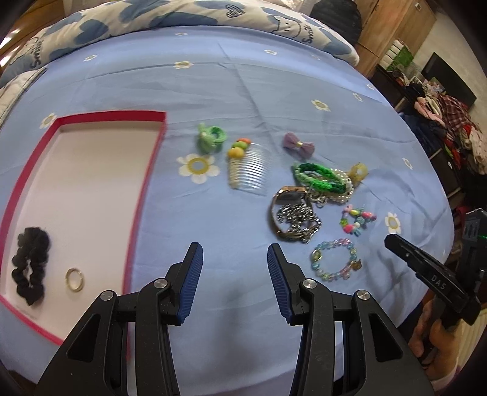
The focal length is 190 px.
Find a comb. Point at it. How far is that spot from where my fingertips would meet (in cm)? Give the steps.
Where the fingertips would meet: at (234, 249), depth ≈ 13.1 cm
Comb: at (248, 171), depth ≈ 22.5 cm
Ahead = object depth − fingertip depth = 22.5 − 13.1 = 9.4 cm
Right of the fingertips ≈ 1.7 cm
Down from the fingertips ≈ -7.1 cm
Distance = √(ahead² + right² + down²) = √(9.4² + 1.7² + (-7.1)²) = 11.9 cm
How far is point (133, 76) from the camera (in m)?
0.289
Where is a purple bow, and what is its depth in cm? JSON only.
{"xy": [299, 145], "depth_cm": 25.3}
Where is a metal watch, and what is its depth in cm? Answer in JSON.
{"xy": [292, 213], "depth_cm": 21.1}
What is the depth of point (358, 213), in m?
0.227
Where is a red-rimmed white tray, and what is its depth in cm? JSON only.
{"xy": [144, 181], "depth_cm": 16.7}
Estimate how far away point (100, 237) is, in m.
0.153
